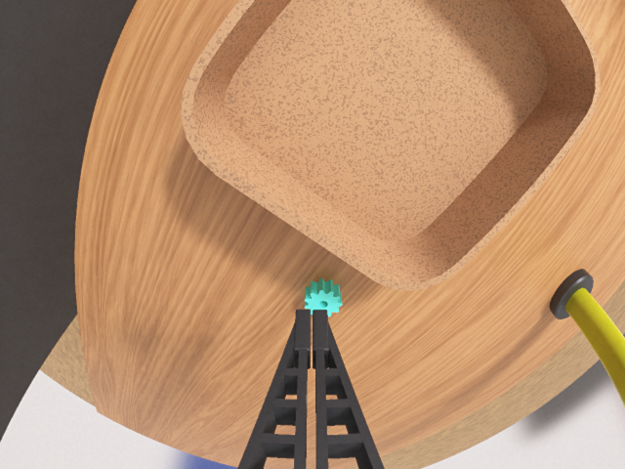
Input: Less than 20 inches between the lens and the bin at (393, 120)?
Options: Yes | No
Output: Yes
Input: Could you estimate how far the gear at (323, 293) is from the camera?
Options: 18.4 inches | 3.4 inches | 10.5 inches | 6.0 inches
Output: 10.5 inches
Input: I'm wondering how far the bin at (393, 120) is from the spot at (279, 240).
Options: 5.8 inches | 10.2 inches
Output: 5.8 inches
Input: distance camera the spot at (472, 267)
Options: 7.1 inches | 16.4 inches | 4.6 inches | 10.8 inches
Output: 10.8 inches
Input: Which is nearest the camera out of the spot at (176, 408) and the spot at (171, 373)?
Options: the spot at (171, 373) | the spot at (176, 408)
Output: the spot at (171, 373)
